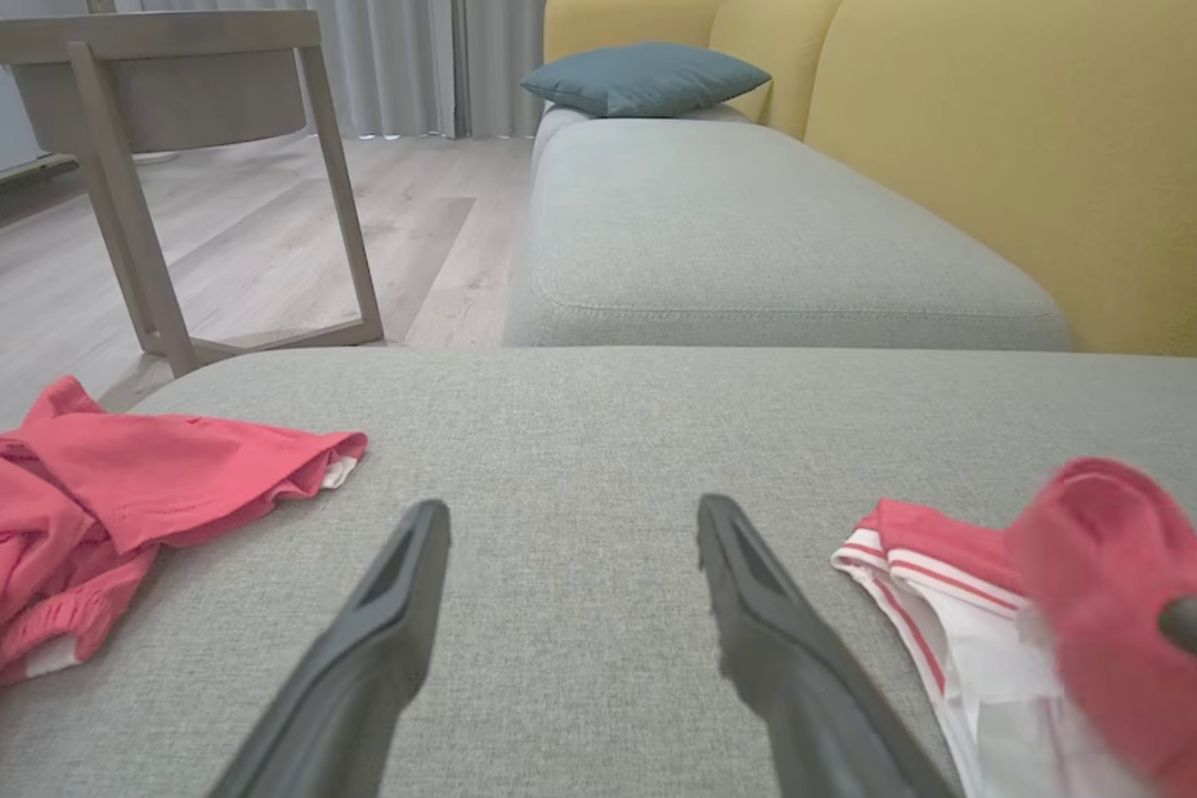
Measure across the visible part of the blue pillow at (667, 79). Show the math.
Real size ≈ 66.2 cm
Edges: (521, 79), (770, 79)
Size in the image = 770 - 521 = 249 px
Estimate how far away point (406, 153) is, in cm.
305.8
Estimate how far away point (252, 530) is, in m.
0.270
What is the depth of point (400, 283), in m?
1.573
